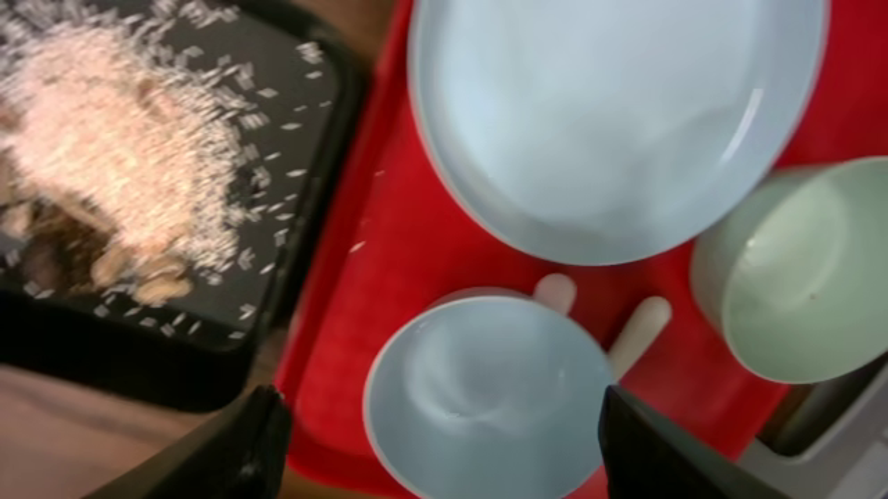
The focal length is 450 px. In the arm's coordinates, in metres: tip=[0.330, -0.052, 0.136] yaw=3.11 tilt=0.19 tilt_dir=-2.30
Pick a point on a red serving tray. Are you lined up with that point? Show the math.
Red serving tray: at (405, 251)
Going straight down, the gripper lands at: (409, 230)
Gap right in the picture: about -0.002 m
Gap up in the picture: about -0.011 m
Picture right, in the arm's axes = (cos(yaw), sin(yaw)) = (cos(3.11), sin(3.11)) = (-1.000, 0.032)
Picture up, in the arm's axes = (-sin(yaw), cos(yaw)) = (-0.032, -1.000)
Move = gap right * picture right + gap up * picture up = -0.002 * (-1.000, 0.032) + (-0.011) * (-0.032, -1.000) = (0.002, 0.011) m
New position = tip + move = (0.330, -0.052) + (0.002, 0.011) = (0.332, -0.041) m
Length of the move = sqrt(0.002^2 + 0.011^2) = 0.011 m
Lined up (within 0.02 m)? 0.011 < 0.02, so yes
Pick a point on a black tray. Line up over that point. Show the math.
Black tray: at (176, 366)
Going straight down, the gripper lands at: (409, 230)
Gap right in the picture: about -0.121 m
Gap up in the picture: about -0.068 m
Picture right, in the arm's axes = (cos(yaw), sin(yaw)) = (cos(3.11), sin(3.11)) = (-1.000, 0.032)
Picture up, in the arm's axes = (-sin(yaw), cos(yaw)) = (-0.032, -1.000)
Move = gap right * picture right + gap up * picture up = -0.121 * (-1.000, 0.032) + (-0.068) * (-0.032, -1.000) = (0.123, 0.064) m
New position = tip + move = (0.330, -0.052) + (0.123, 0.064) = (0.453, 0.012) m
Length of the move = sqrt(0.123^2 + 0.064^2) = 0.139 m
Lined up before moving (within 0.02 m)? 0.139 >= 0.02, so no
